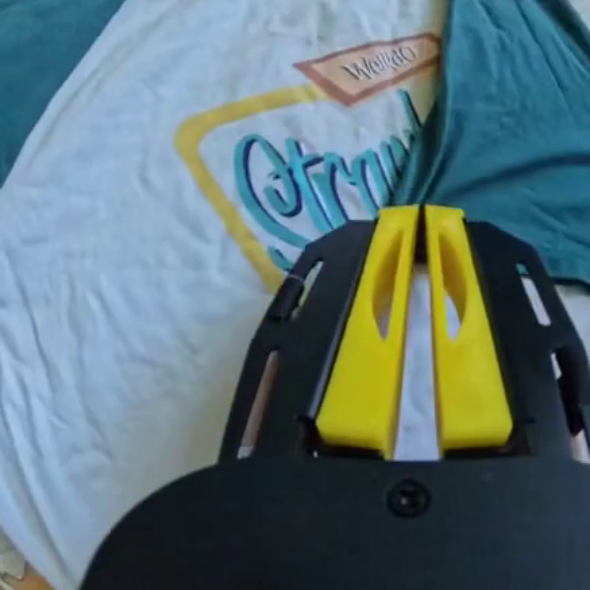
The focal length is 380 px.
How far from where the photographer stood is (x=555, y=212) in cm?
18.3

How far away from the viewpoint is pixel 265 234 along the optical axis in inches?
6.73

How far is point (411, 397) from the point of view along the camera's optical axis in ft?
0.58

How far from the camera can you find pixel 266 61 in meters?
0.17

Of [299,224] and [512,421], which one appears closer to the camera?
[512,421]

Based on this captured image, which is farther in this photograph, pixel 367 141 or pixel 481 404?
pixel 367 141

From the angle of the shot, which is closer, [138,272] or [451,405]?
[451,405]

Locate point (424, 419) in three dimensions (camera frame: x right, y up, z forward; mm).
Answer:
(59, -63, 177)

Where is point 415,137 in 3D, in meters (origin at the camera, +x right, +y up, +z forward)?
(0.060, 0.081, 0.178)

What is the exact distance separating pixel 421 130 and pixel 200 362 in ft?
0.51

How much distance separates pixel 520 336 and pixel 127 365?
0.15 metres

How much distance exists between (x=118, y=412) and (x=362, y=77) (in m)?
0.20

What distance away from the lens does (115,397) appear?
6.43 inches

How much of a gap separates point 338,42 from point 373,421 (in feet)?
0.62

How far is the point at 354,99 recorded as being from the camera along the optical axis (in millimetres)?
175

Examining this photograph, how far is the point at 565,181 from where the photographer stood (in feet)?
0.61

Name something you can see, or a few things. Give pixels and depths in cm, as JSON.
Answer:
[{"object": "white t-shirt", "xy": [131, 107], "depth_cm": 16.6}]

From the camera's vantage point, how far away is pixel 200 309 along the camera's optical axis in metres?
0.17
